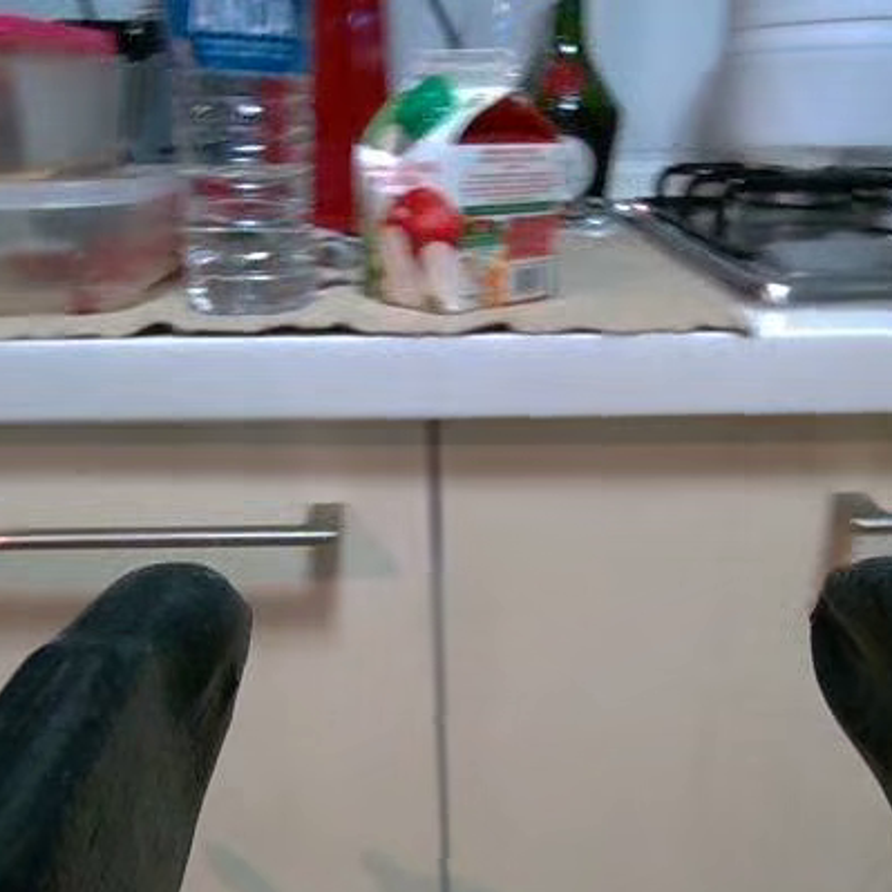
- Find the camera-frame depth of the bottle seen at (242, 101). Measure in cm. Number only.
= 38.2
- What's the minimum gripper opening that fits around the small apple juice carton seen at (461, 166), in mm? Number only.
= 101
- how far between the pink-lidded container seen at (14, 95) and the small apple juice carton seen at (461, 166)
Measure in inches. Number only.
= 7.9
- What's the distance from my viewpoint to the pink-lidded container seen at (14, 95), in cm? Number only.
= 39.2
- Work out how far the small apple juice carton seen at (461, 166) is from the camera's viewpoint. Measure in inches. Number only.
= 15.2
